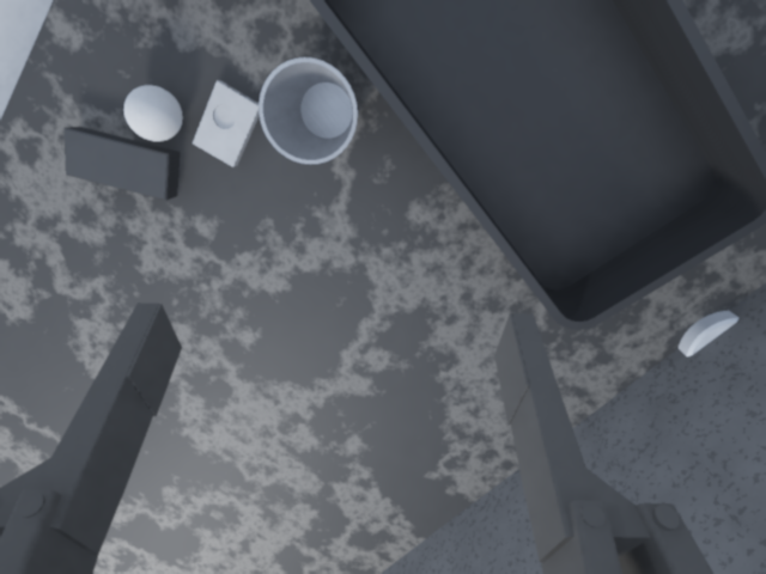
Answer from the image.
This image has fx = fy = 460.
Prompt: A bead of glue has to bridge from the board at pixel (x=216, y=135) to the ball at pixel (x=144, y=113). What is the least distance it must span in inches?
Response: 0.6

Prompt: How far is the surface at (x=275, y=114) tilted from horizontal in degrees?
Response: 81

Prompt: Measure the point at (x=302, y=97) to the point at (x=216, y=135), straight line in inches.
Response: 3.7

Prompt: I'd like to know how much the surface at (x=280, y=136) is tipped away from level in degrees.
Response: 81

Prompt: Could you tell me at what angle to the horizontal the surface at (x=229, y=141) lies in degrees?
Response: 0

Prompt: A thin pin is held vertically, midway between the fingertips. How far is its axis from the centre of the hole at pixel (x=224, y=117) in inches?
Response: 6.8

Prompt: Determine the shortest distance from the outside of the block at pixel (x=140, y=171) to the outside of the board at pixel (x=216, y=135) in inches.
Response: 0.8

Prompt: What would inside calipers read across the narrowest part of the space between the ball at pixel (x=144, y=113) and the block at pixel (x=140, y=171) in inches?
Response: 0.4

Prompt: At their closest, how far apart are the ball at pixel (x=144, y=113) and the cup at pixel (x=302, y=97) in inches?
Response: 4.0

